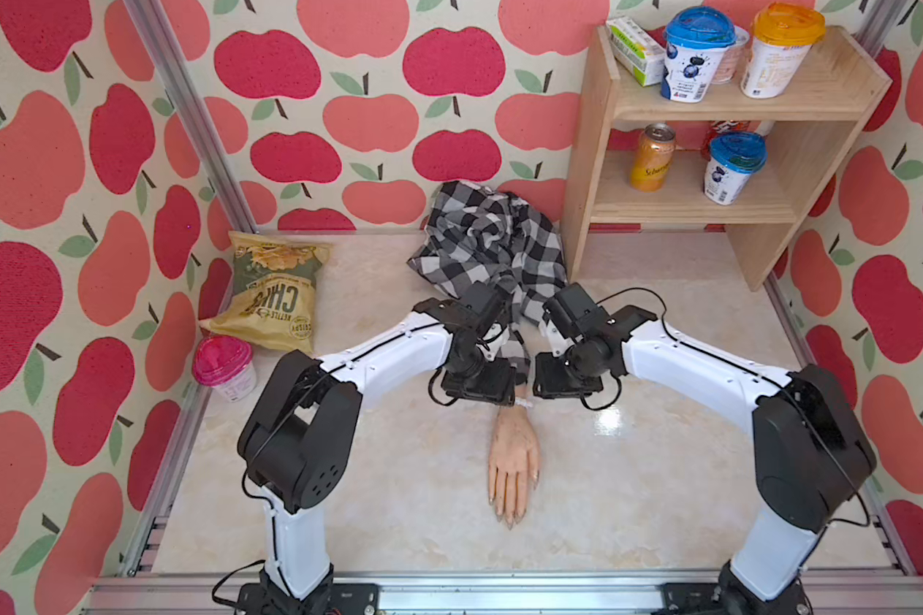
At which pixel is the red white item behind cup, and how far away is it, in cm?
(762, 127), 106.5 cm
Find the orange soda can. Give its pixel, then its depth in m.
(654, 147), 0.932 m
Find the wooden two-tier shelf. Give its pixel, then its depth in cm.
(828, 92), 82.9 cm
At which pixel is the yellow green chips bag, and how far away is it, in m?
(273, 280), 1.041 m
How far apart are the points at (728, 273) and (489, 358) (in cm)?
64.2
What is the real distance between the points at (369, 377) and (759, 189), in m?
0.802
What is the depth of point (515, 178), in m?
1.163
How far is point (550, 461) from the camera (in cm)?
90.1
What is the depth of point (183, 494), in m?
0.868
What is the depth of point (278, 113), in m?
1.039
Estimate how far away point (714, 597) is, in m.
0.756
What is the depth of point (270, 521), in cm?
56.6
